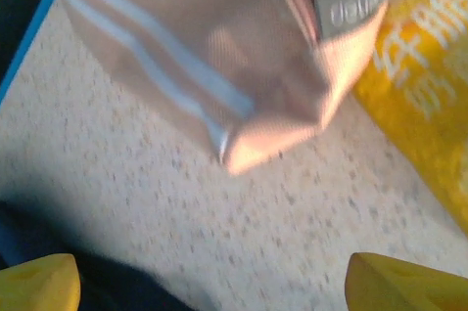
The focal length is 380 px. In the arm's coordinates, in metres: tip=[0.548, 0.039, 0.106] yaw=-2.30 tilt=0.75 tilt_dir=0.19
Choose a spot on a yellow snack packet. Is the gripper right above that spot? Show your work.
Yellow snack packet: at (449, 69)
Going straight down, the gripper lands at: (335, 204)
Gap right in the picture ~ 0.044 m
Gap up in the picture ~ 0.051 m
Picture right, in the arm's axes = (cos(yaw), sin(yaw)) = (cos(-2.30), sin(-2.30)) = (-0.666, -0.746)
Picture up, in the arm's axes = (-sin(yaw), cos(yaw)) = (0.746, -0.666)
Move = gap right * picture right + gap up * picture up = 0.044 * (-0.666, -0.746) + 0.051 * (0.746, -0.666) = (0.009, -0.067) m
Goal = tip + move = (0.548, 0.039) + (0.009, -0.067) = (0.557, -0.028) m
Length of the move = sqrt(0.009**2 + (-0.067)**2) = 0.068 m
Lined up (within 0.02 m)? 0.068 >= 0.02, so no
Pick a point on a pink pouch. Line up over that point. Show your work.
Pink pouch: at (214, 22)
Going straight down, the gripper lands at: (335, 204)
Gap right in the picture ~ -0.028 m
Gap up in the picture ~ 0.073 m
Picture right, in the arm's axes = (cos(yaw), sin(yaw)) = (cos(-2.30), sin(-2.30)) = (-0.666, -0.746)
Picture up, in the arm's axes = (-sin(yaw), cos(yaw)) = (0.746, -0.666)
Move = gap right * picture right + gap up * picture up = -0.028 * (-0.666, -0.746) + 0.073 * (0.746, -0.666) = (0.073, -0.028) m
Goal = tip + move = (0.548, 0.039) + (0.073, -0.028) = (0.621, 0.011) m
Length of the move = sqrt(0.073**2 + (-0.028)**2) = 0.078 m
Lined up already (within 0.02 m)? 0.078 >= 0.02, so no
